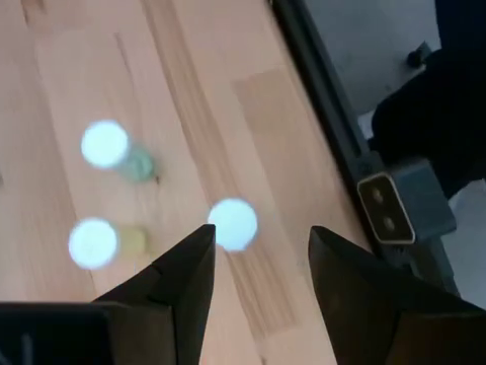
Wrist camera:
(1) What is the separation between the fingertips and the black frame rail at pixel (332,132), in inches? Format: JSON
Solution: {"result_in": 6.3}
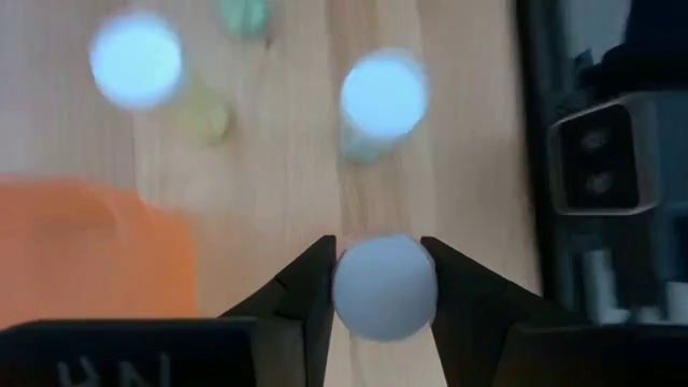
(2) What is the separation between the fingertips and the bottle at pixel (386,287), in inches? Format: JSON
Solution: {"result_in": 1.0}
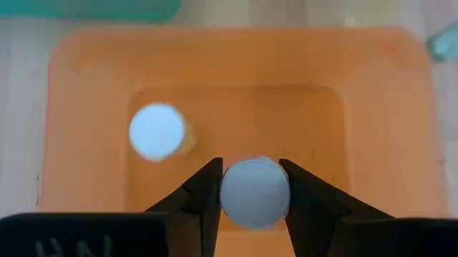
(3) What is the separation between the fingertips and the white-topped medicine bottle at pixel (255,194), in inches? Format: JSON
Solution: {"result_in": 1.0}
